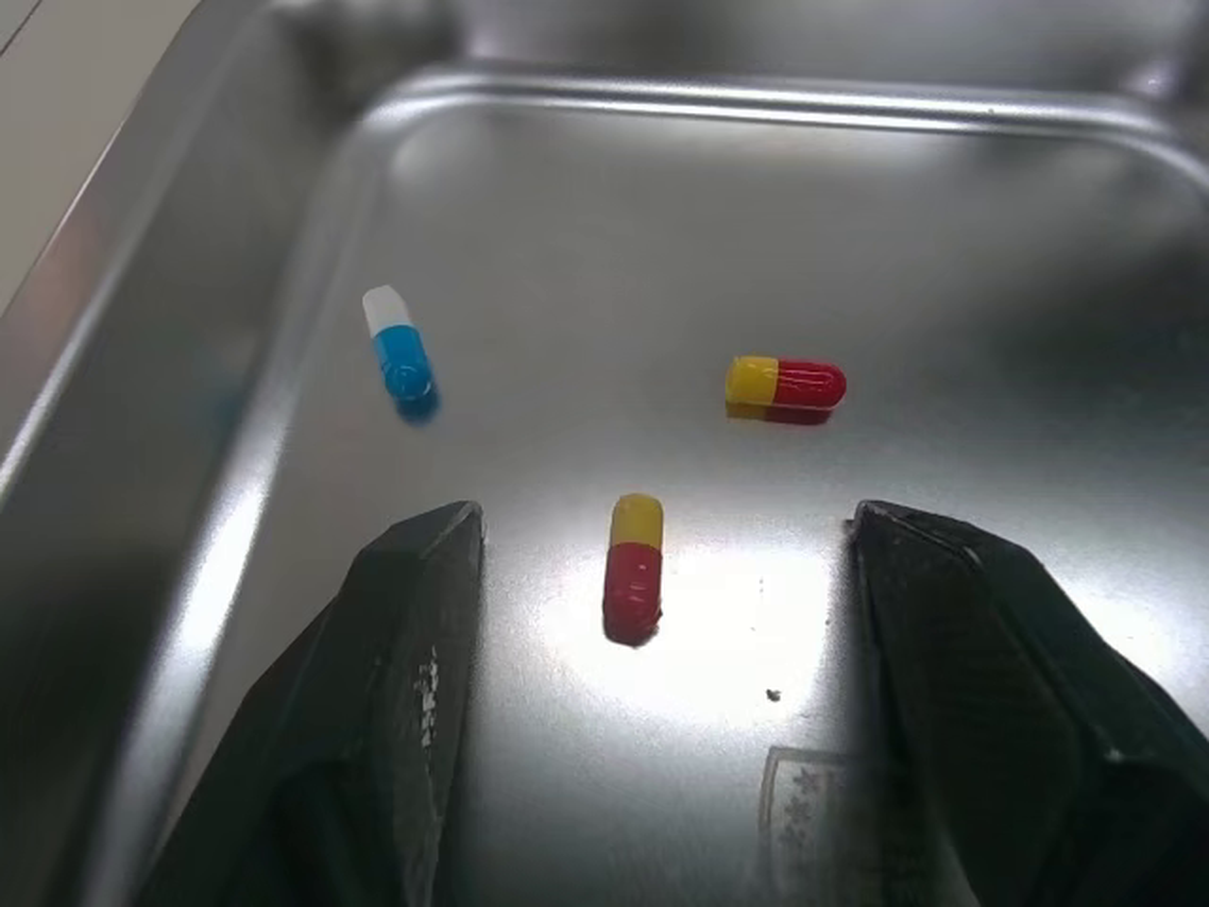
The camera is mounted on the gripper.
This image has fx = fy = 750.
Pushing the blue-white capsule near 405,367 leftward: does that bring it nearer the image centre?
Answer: No.
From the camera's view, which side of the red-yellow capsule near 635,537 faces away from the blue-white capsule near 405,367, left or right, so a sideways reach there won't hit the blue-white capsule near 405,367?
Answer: Right.
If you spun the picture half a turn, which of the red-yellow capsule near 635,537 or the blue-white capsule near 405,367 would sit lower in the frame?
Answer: The blue-white capsule.
